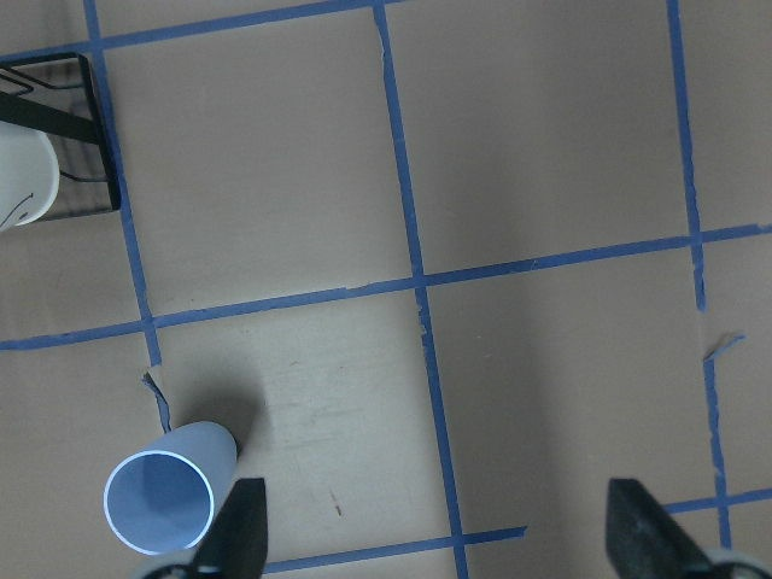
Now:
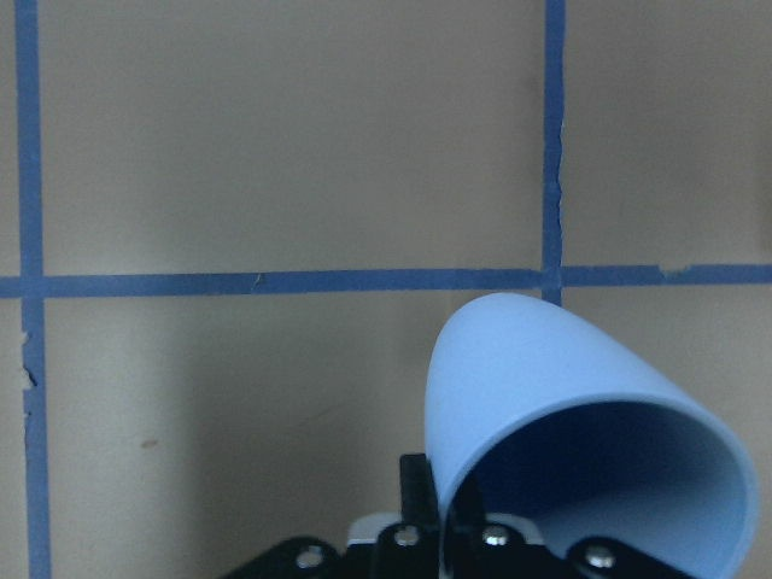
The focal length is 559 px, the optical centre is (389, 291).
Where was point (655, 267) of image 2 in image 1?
[755, 225]
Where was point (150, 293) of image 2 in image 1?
[478, 277]
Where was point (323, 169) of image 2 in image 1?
[562, 198]
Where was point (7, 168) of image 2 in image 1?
[400, 222]
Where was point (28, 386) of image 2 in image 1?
[422, 333]
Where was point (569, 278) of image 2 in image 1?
[706, 238]
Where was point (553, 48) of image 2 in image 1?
[682, 111]
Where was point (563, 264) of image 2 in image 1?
[702, 231]
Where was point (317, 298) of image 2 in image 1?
[566, 268]
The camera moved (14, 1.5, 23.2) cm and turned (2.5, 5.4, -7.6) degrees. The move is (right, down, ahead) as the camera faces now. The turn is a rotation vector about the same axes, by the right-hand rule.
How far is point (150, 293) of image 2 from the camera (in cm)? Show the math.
In image 1: (478, 277)
Lens distortion: small
Corrected for the turn = (478, 277) rotated by (-2.5, -5.4, 7.6) degrees = (424, 310)
Parallax in x = 424 - 150 = 274 px
Pixels from centre = 424 - 389 = 35 px
Depth = (focal length · move right - pixels from centre · move ahead) / parallax = (559 · 14 - 35 · 23.2) / 274 = (7826 - 812) / 274 = 7014 / 274 = 25.6 cm
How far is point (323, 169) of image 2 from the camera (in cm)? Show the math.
In image 1: (562, 198)
Lens distortion: small
Corrected for the turn = (562, 198) rotated by (-2.5, -5.4, 7.6) degrees = (514, 244)
Parallax in x = 514 - 323 = 191 px
Pixels from centre = 514 - 389 = 125 px
Depth = (focal length · move right - pixels from centre · move ahead) / parallax = (559 · 14 - 125 · 23.2) / 191 = (7826 - 2900) / 191 = 4926 / 191 = 25.8 cm
